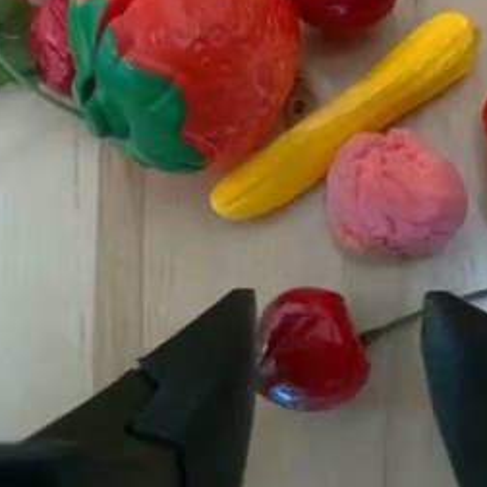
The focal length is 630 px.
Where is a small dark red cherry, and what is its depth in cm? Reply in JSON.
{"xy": [312, 348], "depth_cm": 11.4}
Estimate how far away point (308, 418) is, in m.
0.13
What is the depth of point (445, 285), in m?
0.13
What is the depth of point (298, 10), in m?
0.13
